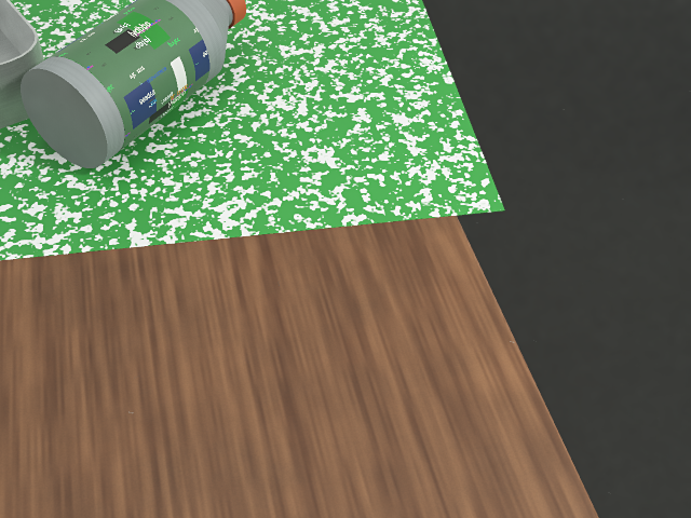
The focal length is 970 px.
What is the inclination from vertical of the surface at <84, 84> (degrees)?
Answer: 57
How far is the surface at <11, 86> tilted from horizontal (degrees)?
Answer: 90
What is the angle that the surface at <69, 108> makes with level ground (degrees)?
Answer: 90
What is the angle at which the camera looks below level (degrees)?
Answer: 45
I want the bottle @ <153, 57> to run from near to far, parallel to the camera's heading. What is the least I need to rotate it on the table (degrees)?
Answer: 32
